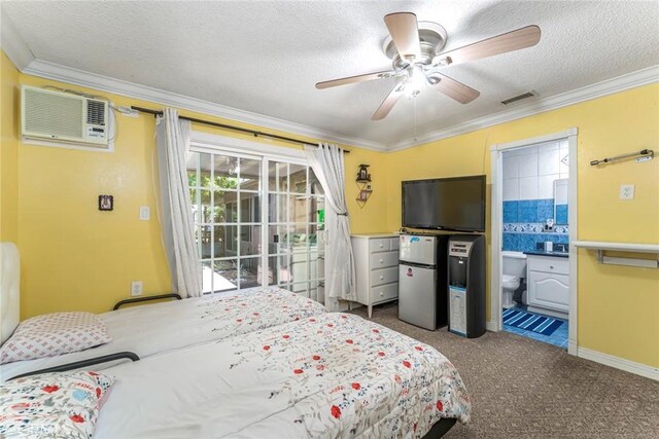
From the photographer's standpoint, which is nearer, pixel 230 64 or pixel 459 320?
pixel 230 64

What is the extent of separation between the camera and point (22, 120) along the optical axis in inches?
77.5

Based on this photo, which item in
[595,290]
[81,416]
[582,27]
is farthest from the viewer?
[595,290]

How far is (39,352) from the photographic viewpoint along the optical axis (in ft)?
4.68

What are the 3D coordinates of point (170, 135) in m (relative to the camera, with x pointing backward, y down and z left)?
(-2.54, -0.77, 1.45)

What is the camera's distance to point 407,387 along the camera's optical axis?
50.7 inches

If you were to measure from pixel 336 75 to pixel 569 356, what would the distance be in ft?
10.8

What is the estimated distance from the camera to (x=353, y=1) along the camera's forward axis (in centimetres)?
152

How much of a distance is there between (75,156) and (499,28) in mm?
3227

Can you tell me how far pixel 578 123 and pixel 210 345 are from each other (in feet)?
11.8

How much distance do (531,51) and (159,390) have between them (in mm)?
3011

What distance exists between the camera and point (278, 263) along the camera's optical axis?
3.45 metres

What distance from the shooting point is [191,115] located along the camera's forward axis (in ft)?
9.20

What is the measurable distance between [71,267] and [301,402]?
229 centimetres

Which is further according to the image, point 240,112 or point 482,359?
point 240,112

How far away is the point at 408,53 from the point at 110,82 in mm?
2427

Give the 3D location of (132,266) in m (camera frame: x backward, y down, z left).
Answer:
(-2.49, 0.42, 1.76)

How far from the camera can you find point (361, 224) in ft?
13.8

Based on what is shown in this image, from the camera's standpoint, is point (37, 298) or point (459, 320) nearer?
point (37, 298)

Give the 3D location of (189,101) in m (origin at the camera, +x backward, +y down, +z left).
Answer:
(-2.75, -1.16, 1.37)

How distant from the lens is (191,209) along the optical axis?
2631mm

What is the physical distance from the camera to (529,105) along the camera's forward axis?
288 centimetres

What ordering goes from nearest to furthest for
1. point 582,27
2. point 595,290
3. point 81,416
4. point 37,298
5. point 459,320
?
1. point 81,416
2. point 582,27
3. point 37,298
4. point 595,290
5. point 459,320
